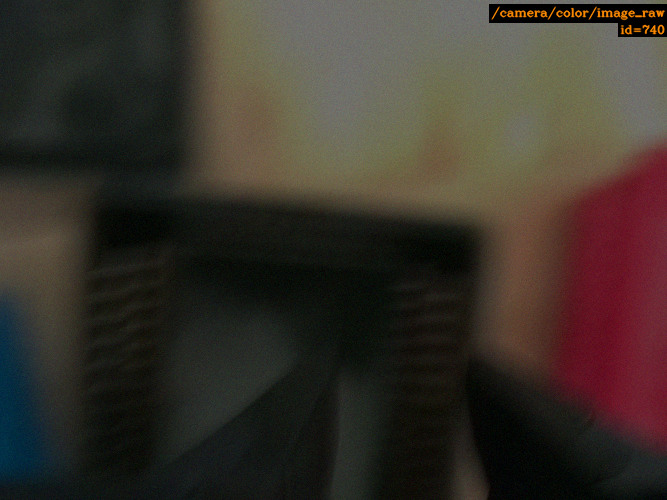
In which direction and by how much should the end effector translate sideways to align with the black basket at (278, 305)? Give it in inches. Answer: Maybe 1.6 inches left.
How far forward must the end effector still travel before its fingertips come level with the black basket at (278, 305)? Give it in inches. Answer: 3.3 inches ahead.
